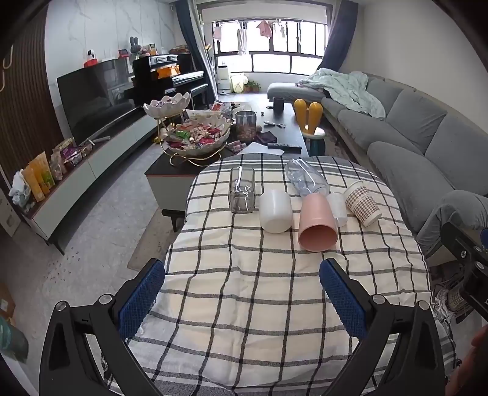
Q1. Does the white cup at pixel (x=275, y=202) measure less than 0.028 meters in width?
A1. No

Q2. How far should the white cup at pixel (x=275, y=202) move left/right, up/down and forward/back, in the camera's frame, to reach where the pink cup at pixel (x=317, y=237) is? (in metres)
A2. 0.081 right, then 0.065 down, then 0.018 back

